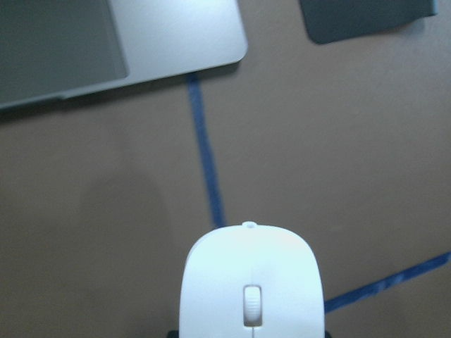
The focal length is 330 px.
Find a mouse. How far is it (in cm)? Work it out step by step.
Location: (251, 282)
Edges: (182, 279), (320, 279)
Size in the image = 320 − 182 = 138 px
Real size ≈ 5.2 cm
Depth = focal length × real size / size in the image = 330 × 5.2 / 138 = 12.4 cm
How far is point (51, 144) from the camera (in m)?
0.21
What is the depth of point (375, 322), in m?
0.27
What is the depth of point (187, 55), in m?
0.23
